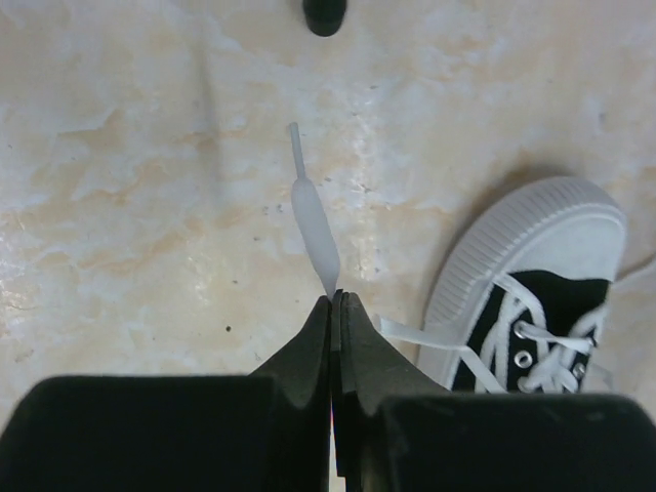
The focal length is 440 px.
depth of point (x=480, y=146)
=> 23.8 cm or so.
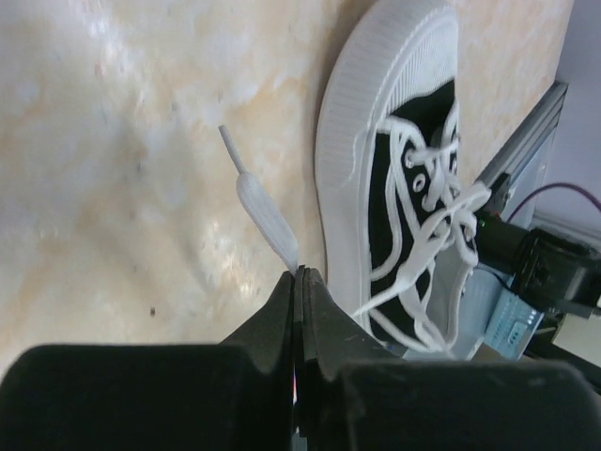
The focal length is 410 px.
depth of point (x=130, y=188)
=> 16.1 cm or so.
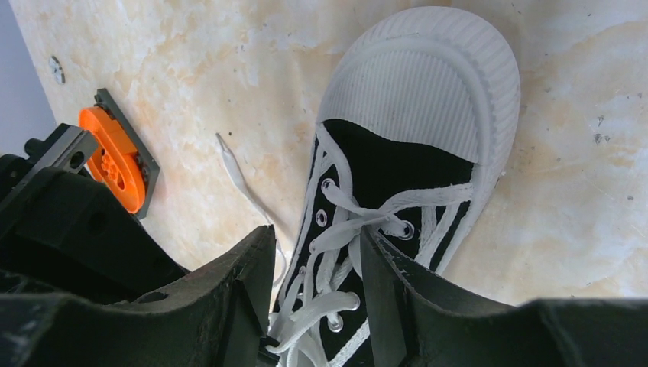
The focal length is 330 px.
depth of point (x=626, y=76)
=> 11.8 cm or so.
